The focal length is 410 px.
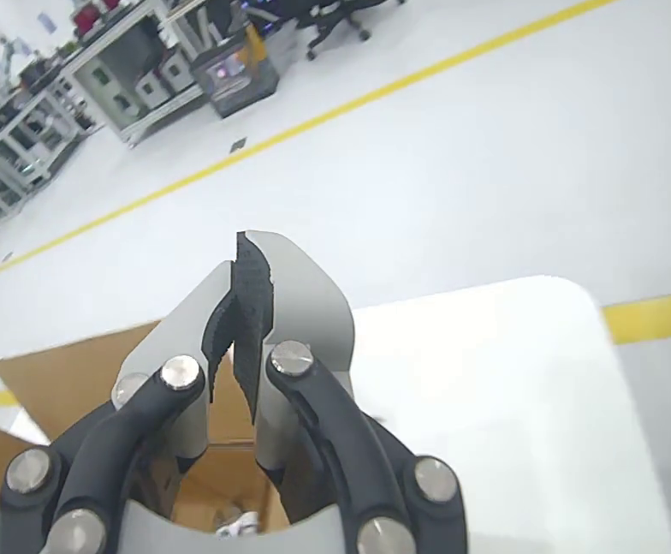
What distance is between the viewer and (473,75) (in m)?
1.88

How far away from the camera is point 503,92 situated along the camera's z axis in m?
1.72

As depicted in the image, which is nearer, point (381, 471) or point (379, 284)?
point (381, 471)

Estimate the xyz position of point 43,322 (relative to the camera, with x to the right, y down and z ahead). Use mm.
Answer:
(-1771, 290, 2194)

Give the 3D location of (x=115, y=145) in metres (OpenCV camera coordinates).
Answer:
(-2.169, -1.300, 3.681)

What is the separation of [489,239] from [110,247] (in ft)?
7.09

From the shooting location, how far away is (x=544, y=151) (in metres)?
1.46

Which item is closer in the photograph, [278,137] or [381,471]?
[381,471]

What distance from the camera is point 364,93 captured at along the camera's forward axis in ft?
7.16

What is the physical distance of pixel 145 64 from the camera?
3.14 meters

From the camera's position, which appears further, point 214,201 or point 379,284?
point 214,201

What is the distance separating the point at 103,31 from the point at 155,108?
0.67m

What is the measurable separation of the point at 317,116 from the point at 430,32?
2.455 ft

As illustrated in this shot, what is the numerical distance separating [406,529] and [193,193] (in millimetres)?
2479

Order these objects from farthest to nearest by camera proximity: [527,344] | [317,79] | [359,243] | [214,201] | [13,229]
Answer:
[13,229] > [317,79] > [214,201] > [359,243] > [527,344]

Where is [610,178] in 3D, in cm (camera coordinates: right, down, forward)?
(76.7, -27.6, 129.5)

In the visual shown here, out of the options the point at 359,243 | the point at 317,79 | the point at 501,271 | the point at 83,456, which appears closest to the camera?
the point at 83,456

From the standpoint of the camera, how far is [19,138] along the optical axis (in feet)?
13.26

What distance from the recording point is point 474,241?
1353mm

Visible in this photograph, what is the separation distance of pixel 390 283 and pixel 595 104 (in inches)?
35.92

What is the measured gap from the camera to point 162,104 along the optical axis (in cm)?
311.7

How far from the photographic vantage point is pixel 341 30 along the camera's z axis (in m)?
2.84

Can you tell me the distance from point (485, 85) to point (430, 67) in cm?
37.6
